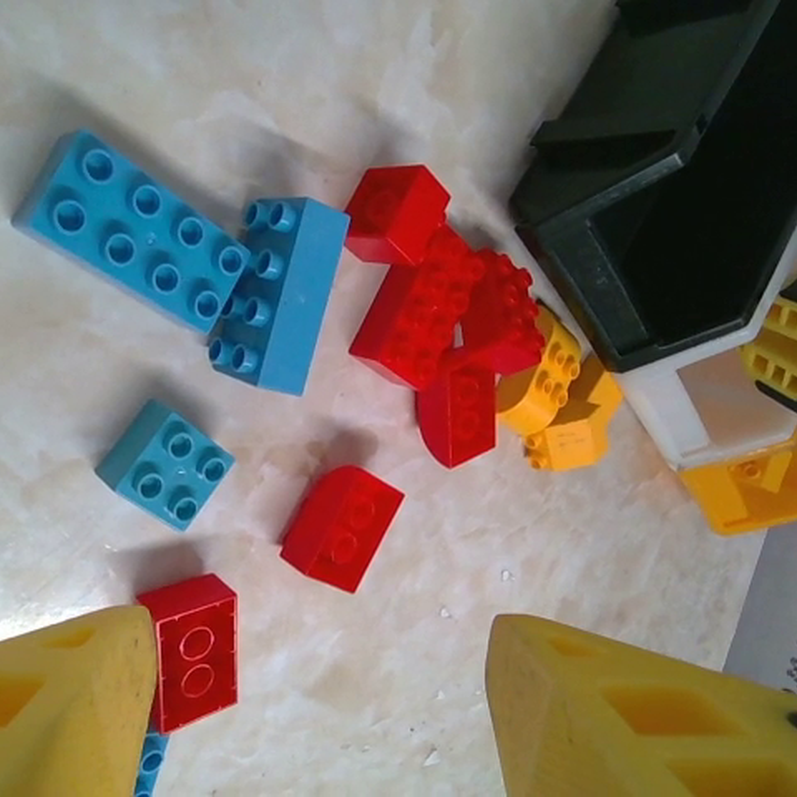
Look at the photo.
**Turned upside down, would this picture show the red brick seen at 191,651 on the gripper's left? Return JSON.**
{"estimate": "no"}

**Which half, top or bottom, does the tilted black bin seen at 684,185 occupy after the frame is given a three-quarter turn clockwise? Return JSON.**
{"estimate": "top"}

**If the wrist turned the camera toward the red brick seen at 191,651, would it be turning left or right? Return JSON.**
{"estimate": "left"}

